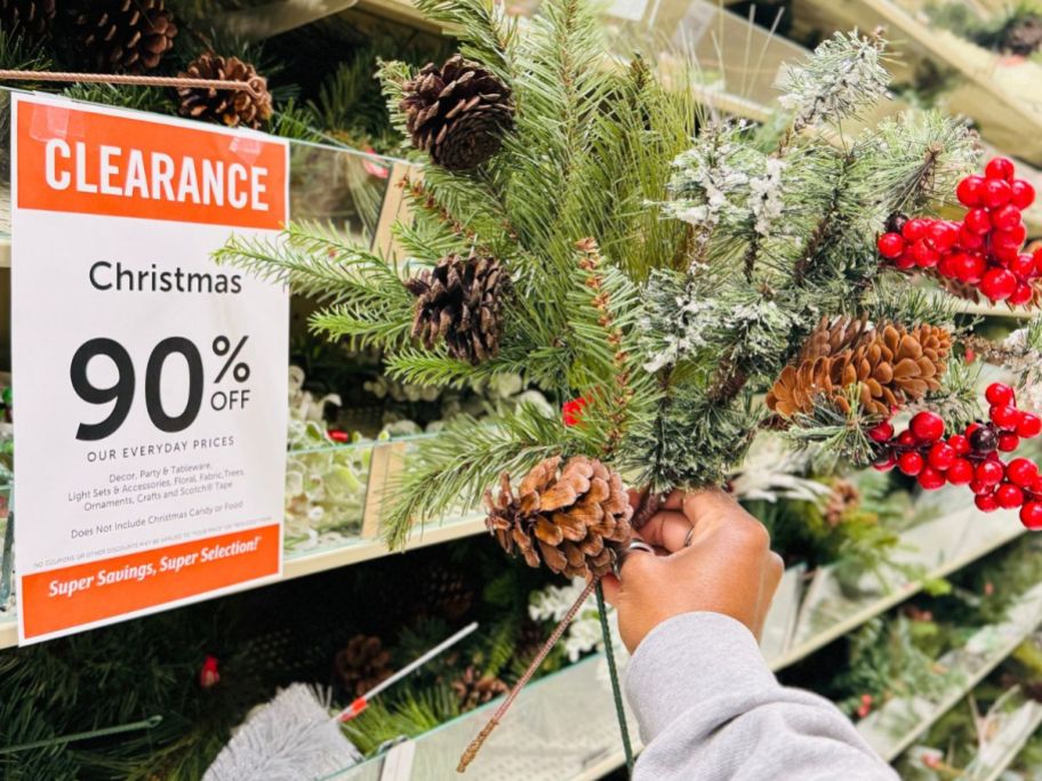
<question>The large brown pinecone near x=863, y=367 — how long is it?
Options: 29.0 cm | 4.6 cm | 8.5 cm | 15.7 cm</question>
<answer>8.5 cm</answer>
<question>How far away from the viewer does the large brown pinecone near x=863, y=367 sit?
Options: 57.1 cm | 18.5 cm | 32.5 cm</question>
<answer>57.1 cm</answer>
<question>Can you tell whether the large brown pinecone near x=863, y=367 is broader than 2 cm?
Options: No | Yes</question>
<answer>Yes</answer>
